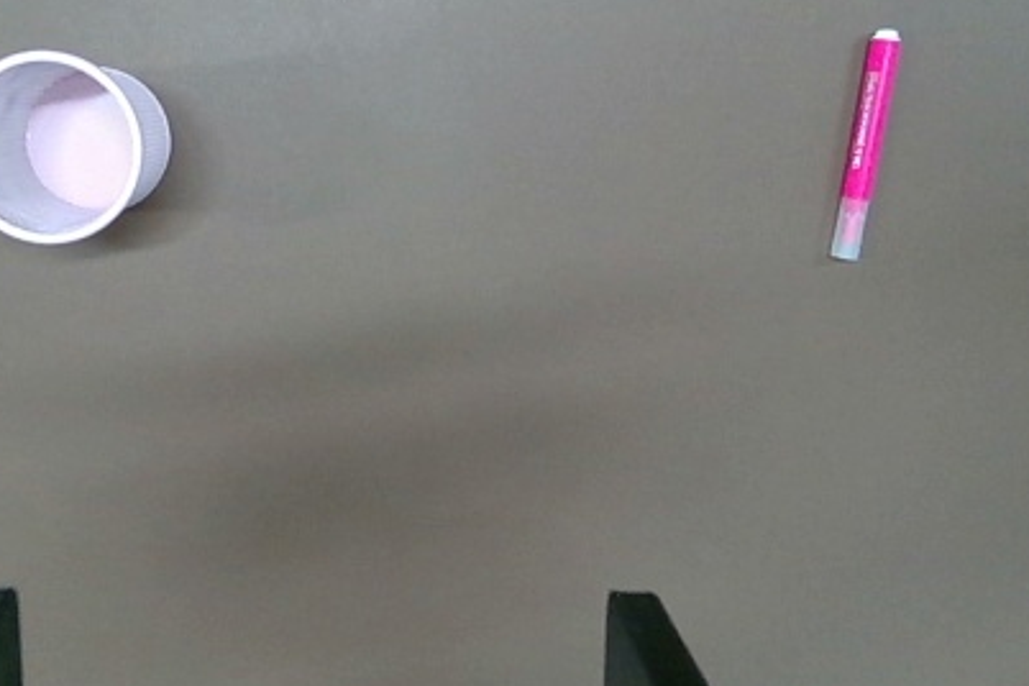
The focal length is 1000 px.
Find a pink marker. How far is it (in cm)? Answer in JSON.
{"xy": [879, 72], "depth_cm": 55.1}
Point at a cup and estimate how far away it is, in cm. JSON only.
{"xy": [60, 139], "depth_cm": 54.6}
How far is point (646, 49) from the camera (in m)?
0.555
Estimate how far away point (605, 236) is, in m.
0.570
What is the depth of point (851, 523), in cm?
59.8
